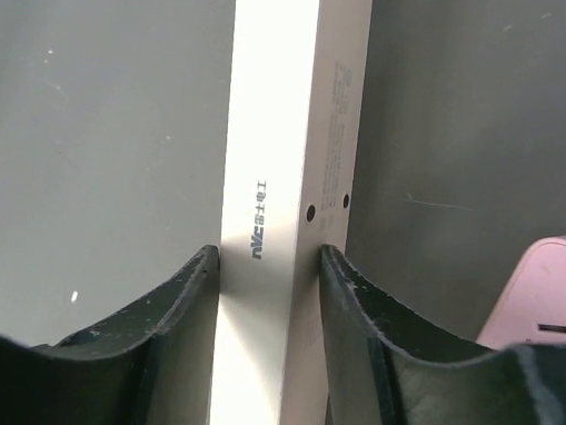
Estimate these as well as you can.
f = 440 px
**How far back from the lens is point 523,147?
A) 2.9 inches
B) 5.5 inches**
B

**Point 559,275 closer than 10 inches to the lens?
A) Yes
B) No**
A

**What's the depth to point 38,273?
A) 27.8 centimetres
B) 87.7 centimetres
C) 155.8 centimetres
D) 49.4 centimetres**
A

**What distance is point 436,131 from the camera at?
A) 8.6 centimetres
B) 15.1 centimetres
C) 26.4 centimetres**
B

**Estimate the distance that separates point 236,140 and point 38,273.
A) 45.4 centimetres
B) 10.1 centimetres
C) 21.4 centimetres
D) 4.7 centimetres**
C

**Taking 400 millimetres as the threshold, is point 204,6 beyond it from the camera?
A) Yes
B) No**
B

